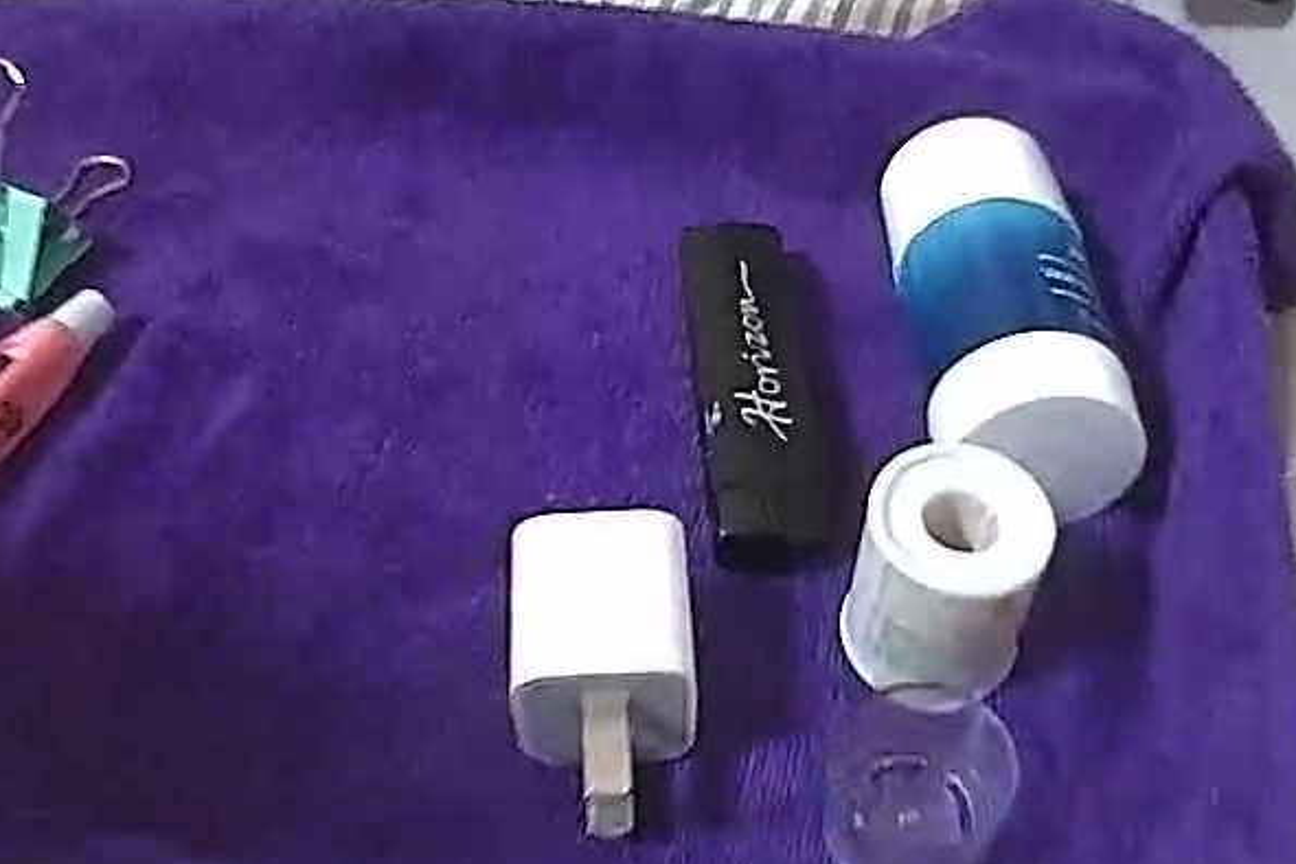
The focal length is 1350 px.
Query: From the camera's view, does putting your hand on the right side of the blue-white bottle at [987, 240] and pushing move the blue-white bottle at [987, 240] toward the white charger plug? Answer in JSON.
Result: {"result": "yes"}
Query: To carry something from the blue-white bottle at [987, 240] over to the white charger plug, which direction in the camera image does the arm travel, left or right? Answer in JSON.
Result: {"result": "left"}
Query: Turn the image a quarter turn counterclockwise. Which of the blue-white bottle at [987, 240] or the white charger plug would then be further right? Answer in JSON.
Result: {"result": "the white charger plug"}
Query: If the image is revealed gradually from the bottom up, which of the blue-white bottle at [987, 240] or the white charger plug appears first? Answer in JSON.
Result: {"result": "the white charger plug"}
